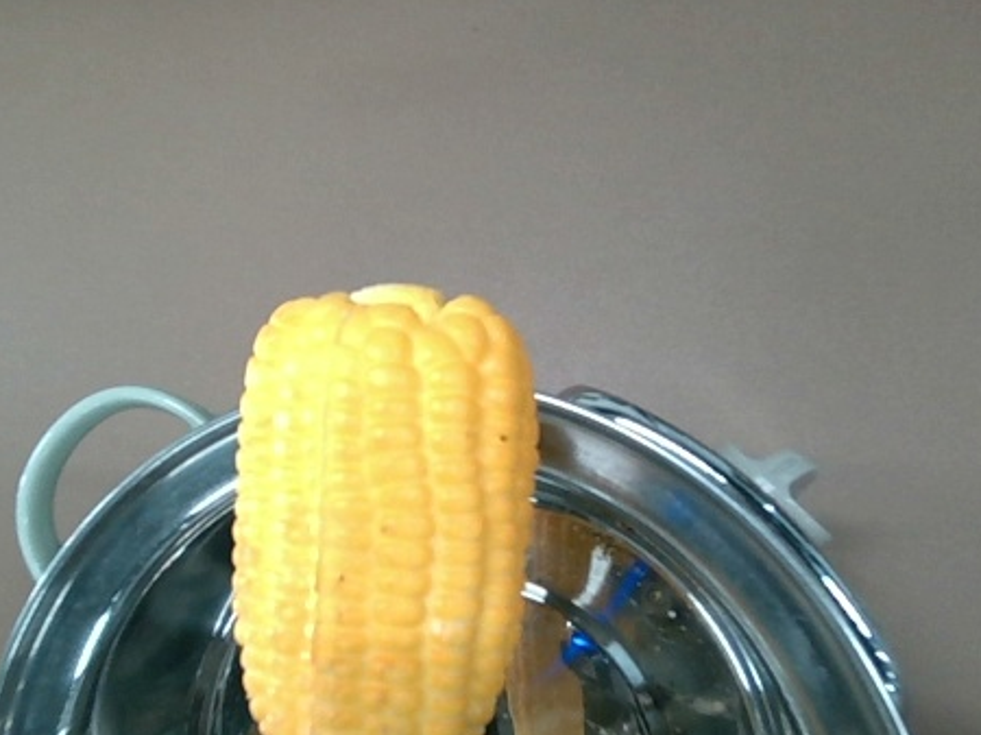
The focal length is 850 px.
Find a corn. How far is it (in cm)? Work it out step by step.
Pixel: (391, 411)
Opposite edges: (235, 615), (519, 627)
Span in pixels = sqrt((519 - 235)**2 + (627 - 615)**2) = 284 px
Actual span ~ 4.4 cm
Depth = focal length * actual span / span in pixels = 850 * 4.4 / 284 = 13.2 cm
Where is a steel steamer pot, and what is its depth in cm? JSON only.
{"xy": [740, 681], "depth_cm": 20.4}
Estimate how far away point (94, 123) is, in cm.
40.6
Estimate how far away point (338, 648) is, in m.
0.124
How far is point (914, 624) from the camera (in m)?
0.293
